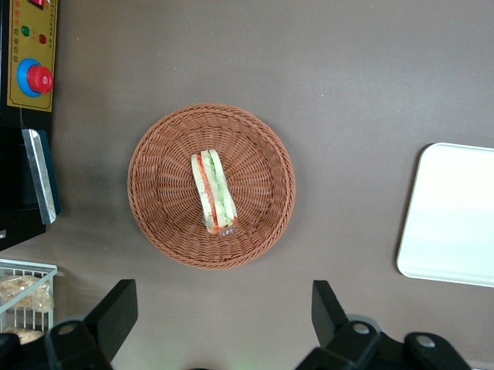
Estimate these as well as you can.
Prompt: Is the gripper situated to the left of the sandwich?
A. No B. Yes
Response: A.

Prompt: Direction to move the round reddish-brown wicker basket at (x=164, y=196) so it's aligned with the gripper (right/left, image frame)?
A. left B. right
Response: B.

